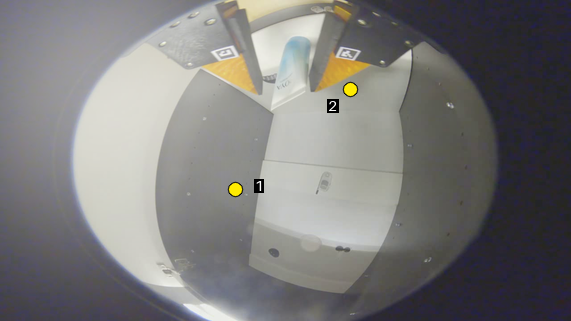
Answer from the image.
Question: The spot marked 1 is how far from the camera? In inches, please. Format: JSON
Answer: {"answer_in": 12.7}

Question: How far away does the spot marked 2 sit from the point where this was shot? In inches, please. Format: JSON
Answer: {"answer_in": 9.3}

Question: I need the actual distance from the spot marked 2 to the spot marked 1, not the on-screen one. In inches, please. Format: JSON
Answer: {"answer_in": 14.2}

